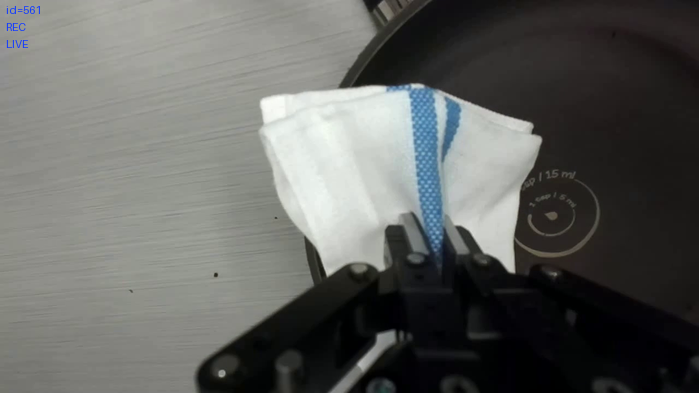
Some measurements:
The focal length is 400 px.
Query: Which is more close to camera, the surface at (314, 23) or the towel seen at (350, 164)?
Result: The towel seen at (350, 164).
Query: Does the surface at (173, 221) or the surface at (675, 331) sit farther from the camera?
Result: The surface at (173, 221).
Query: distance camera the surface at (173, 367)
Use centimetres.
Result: Roughly 37.7cm.
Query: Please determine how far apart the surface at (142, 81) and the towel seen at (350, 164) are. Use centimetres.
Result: Roughly 22.7cm.
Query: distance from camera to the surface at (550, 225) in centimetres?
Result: Roughly 26.4cm.
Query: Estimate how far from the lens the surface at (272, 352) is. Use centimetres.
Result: Roughly 8.7cm.
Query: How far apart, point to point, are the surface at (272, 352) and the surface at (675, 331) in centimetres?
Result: Roughly 9.7cm.
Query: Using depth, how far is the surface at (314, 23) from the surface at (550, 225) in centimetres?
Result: Roughly 20.7cm.
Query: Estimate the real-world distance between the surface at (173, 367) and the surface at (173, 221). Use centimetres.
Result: Roughly 14.7cm.
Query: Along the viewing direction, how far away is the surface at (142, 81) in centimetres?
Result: Roughly 30.8cm.
